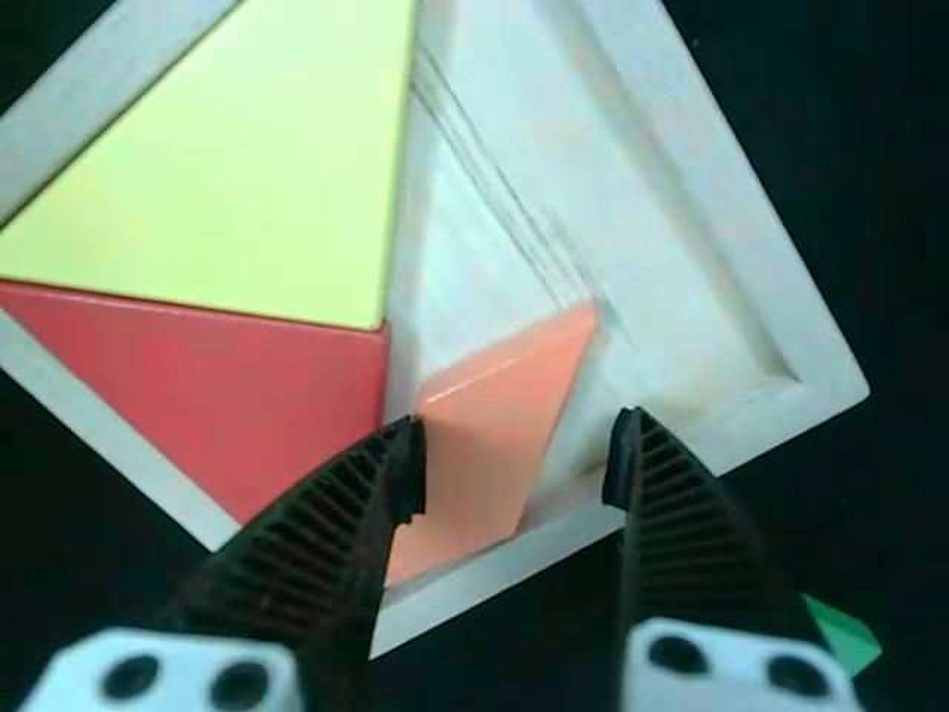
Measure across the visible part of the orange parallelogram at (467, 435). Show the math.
Actual size: about 2.5 cm
Opposite edges: (412, 413), (540, 465)
Size in pixels = sqrt((540 - 412)^2 + (465 - 413)^2) = 138 px
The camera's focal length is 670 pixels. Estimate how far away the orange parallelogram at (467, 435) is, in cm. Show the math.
Depth = focal length * actual size / size in pixels = 670 * 2.5 / 138 = 12.1 cm
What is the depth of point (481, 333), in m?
0.12
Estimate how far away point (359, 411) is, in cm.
11.8
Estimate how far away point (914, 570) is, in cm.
14.3
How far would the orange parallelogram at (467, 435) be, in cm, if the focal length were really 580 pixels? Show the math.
Depth = focal length * actual size / size in pixels = 580 * 2.5 / 138 = 10.5 cm
